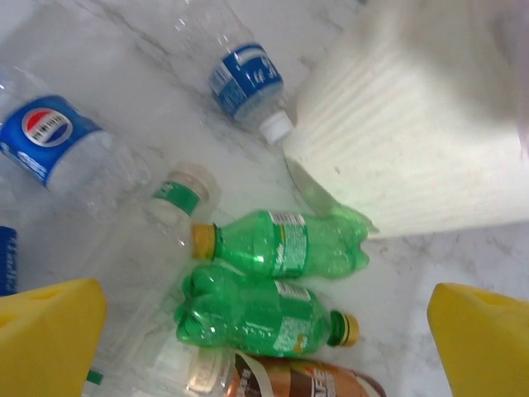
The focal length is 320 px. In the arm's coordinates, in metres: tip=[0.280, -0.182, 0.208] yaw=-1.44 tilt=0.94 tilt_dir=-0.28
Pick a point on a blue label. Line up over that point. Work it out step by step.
Blue label: at (37, 134)
Going straight down, the gripper lands at: (162, 299)
Offset right in the image ~ -0.092 m
Offset up in the image ~ 0.100 m
Image right, in the arm's axes = (cos(yaw), sin(yaw)) = (cos(-1.44), sin(-1.44)) = (0.130, -0.991)
Image up, in the arm's axes = (-sin(yaw), cos(yaw)) = (0.991, 0.130)
Move = offset right * image right + offset up * image up = -0.092 * (0.130, -0.991) + 0.100 * (0.991, 0.130) = (0.087, 0.104) m
New position = tip + move = (0.280, -0.182) + (0.087, 0.104) = (0.367, -0.078) m
Distance to move = sqrt(0.087**2 + 0.104**2) = 0.136 m
Lined up before moving (within 0.02 m)? 0.136 >= 0.02, so no
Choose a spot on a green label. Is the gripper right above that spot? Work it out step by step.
Green label: at (178, 194)
Going straight down, the gripper lands at: (162, 299)
Offset right in the image ~ 0.005 m
Offset up in the image ~ 0.079 m
Image right, in the arm's axes = (cos(yaw), sin(yaw)) = (cos(-1.44), sin(-1.44)) = (0.130, -0.991)
Image up, in the arm's axes = (-sin(yaw), cos(yaw)) = (0.991, 0.130)
Move = offset right * image right + offset up * image up = 0.005 * (0.130, -0.991) + 0.079 * (0.991, 0.130) = (0.079, 0.005) m
New position = tip + move = (0.280, -0.182) + (0.079, 0.005) = (0.359, -0.177) m
Distance to move = sqrt(0.079**2 + 0.005**2) = 0.079 m
Lined up (within 0.02 m)? 0.079 >= 0.02, so no
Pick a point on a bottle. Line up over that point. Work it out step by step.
Bottle: at (267, 244)
Going straight down, the gripper lands at: (162, 299)
Offset right in the image ~ 0.076 m
Offset up in the image ~ 0.044 m
Image right, in the arm's axes = (cos(yaw), sin(yaw)) = (cos(-1.44), sin(-1.44)) = (0.130, -0.991)
Image up, in the arm's axes = (-sin(yaw), cos(yaw)) = (0.991, 0.130)
Move = offset right * image right + offset up * image up = 0.076 * (0.130, -0.991) + 0.044 * (0.991, 0.130) = (0.053, -0.070) m
New position = tip + move = (0.280, -0.182) + (0.053, -0.070) = (0.333, -0.252) m
Distance to move = sqrt(0.053**2 + (-0.070)**2) = 0.088 m
Lined up before moving (within 0.02 m)? 0.088 >= 0.02, so no
